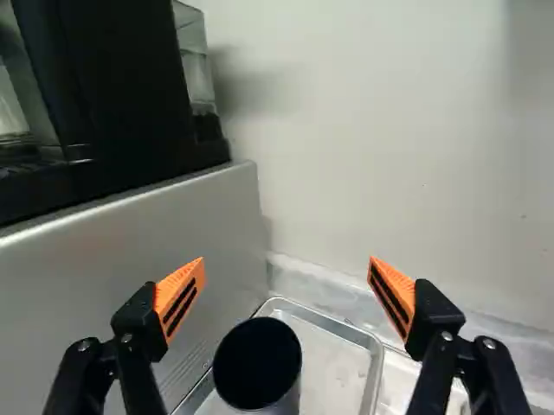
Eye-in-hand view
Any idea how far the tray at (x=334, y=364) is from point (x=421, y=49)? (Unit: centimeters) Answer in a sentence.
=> Going straight from the tray at (x=334, y=364) to point (x=421, y=49) covers 47.4 cm.
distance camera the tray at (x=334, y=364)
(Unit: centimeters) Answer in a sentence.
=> From where the picture was taken, the tray at (x=334, y=364) is about 35.2 cm away.
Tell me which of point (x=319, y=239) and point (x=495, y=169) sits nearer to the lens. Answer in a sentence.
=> In this photo, of point (x=319, y=239) and point (x=495, y=169), the one closer to the camera is point (x=495, y=169).
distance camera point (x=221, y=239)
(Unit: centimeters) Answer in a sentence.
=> Measured from the camera, point (x=221, y=239) is 29.8 cm away.
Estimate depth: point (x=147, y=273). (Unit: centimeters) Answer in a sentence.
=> Point (x=147, y=273) lies at roughly 21.4 cm from the camera.
